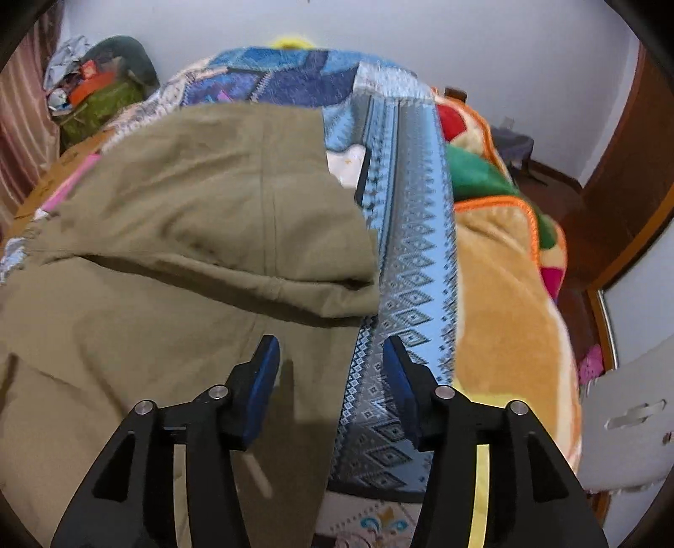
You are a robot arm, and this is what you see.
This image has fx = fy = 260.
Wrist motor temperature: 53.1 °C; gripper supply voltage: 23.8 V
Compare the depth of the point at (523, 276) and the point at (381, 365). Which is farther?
point at (523, 276)
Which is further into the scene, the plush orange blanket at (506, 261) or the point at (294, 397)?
plush orange blanket at (506, 261)
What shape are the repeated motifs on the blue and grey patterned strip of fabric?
Diamonds
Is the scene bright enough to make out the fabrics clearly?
Yes, the scene is lit well enough to see the fabrics clearly.
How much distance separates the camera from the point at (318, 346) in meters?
0.15
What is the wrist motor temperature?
The wrist motor temperature is 53.1 °C.
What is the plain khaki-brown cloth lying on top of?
A patterned bed covering
